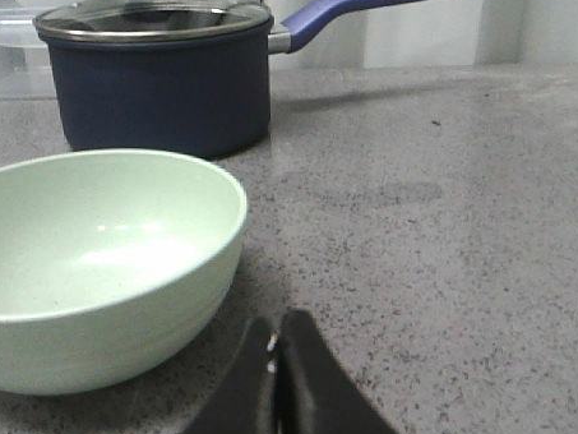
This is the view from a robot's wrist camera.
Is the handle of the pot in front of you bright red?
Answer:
No, the pot's handle is blue.
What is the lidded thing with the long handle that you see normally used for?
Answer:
It is normally used for cooking food on a stove.
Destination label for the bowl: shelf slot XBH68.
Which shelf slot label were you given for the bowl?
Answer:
Shelf slot XBH68
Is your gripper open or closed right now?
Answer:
The gripper looks closed, with its dark fingertips together at the bottom of the view.
So how far away from us is the mint green bowl seen at <63, 262> in this picture? (Unit: mm) Just the number.
Answer:
296
